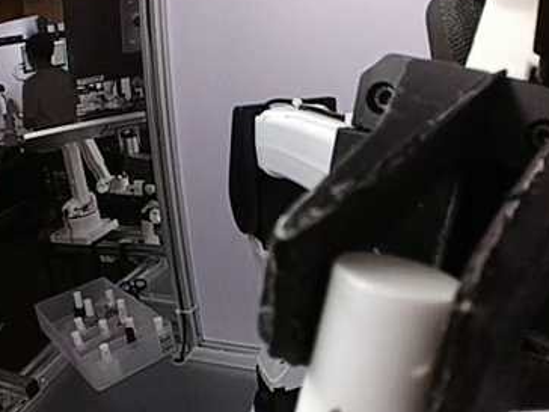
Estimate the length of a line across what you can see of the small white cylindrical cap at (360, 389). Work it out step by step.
Real span ≈ 1.3 cm
Edges: (306, 376), (420, 404)
Span in pixels = sqrt((420 - 306)^2 + (404 - 376)^2) = 117 px
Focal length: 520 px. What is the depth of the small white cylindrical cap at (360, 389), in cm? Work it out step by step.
Distance from the camera = focal length * real span / span in pixels = 520 * 1.3 / 117 = 5.8 cm
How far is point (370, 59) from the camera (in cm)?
66.1
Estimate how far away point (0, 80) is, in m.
3.126
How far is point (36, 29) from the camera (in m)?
3.336
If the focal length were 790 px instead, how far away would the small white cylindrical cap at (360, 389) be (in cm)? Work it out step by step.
Distance from the camera = focal length * real span / span in pixels = 790 * 1.3 / 117 = 8.8 cm
